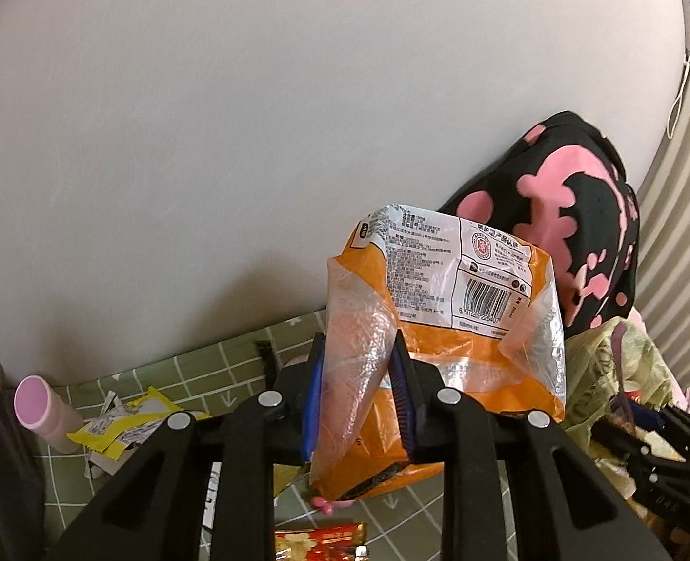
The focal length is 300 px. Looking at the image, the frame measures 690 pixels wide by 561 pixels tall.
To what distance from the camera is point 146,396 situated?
217 millimetres

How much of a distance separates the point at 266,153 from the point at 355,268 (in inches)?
3.85

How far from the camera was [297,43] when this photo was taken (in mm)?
122

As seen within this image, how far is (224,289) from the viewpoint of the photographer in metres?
0.23

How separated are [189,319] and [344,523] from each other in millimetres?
224

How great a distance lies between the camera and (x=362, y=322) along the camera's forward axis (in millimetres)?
113

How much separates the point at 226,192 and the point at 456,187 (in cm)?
21.0

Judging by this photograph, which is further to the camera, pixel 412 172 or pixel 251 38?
pixel 412 172

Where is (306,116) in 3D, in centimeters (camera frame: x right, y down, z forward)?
(-2.4, -9.7, 15.9)

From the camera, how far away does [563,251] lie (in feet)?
0.84

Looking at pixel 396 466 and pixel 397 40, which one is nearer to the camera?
pixel 396 466

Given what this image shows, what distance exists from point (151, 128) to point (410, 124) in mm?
172

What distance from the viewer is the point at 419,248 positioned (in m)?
0.14

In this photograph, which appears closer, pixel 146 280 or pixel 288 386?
pixel 288 386

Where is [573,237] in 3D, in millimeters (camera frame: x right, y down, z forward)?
(240, -44, 248)

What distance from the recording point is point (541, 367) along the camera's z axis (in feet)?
0.43

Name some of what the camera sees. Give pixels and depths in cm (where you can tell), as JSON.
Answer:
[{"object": "pink bottle", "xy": [42, 412]}, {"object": "tablecloth", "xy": [203, 362], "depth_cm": 25.2}, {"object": "orange snack bag", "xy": [461, 309], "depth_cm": 13.9}, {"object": "plain wall", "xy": [260, 128], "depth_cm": 15.2}]

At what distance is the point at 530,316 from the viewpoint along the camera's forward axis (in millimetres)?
142
